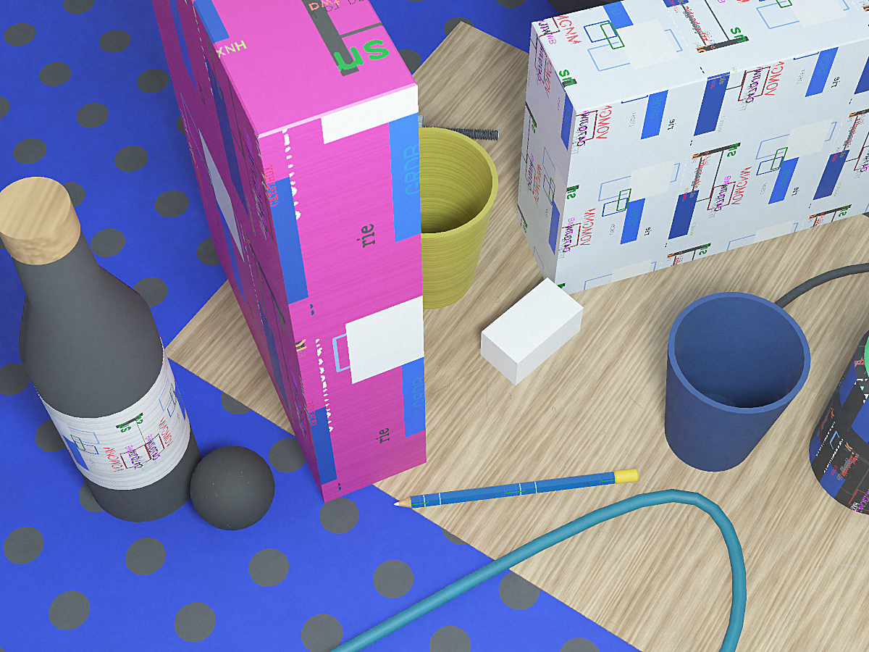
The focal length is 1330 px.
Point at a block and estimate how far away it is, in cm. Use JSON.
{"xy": [531, 331], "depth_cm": 72.0}
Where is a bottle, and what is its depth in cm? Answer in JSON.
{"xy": [96, 360], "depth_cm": 56.4}
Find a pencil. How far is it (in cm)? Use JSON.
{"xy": [521, 488], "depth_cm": 69.0}
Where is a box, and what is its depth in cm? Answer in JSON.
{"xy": [313, 214], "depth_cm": 49.0}
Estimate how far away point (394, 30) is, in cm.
87.3
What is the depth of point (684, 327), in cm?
66.1
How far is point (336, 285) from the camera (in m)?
0.534
